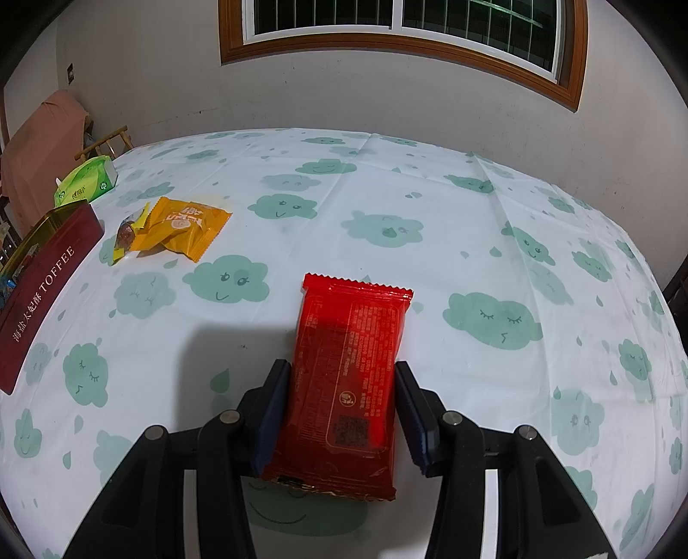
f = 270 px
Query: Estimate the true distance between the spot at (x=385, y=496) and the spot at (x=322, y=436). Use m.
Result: About 0.036 metres
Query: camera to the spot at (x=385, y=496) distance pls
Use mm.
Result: About 81 millimetres
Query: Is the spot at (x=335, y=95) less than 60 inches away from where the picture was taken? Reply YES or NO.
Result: YES
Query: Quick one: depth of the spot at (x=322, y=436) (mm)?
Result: About 94 millimetres
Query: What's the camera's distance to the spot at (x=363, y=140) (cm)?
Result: About 36.7 centimetres
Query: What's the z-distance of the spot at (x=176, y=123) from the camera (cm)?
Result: About 104.2 centimetres
